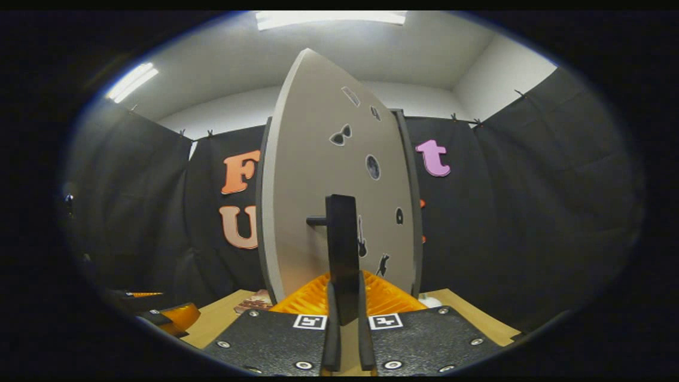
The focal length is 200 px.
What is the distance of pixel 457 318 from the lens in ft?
0.165

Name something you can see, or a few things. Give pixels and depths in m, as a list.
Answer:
- door (335, 205): 0.121 m

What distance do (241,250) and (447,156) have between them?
4.713 ft

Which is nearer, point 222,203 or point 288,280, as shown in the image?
point 288,280

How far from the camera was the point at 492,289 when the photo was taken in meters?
0.744

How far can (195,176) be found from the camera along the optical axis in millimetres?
996

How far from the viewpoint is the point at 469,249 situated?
0.873 metres

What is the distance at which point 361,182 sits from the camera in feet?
0.650

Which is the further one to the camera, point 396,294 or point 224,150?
point 224,150

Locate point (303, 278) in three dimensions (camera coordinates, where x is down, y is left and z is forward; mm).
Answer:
(67, 25, 115)

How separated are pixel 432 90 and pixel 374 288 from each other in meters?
2.914

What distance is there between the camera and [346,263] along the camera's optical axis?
119mm

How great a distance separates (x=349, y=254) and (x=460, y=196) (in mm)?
1111

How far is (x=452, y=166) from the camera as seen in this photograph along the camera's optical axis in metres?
1.035

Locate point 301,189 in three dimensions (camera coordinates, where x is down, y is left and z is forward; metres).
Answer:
(-0.001, 0.027, 0.133)

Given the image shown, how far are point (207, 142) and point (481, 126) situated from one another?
193.8 centimetres

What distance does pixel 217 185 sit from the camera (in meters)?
1.045
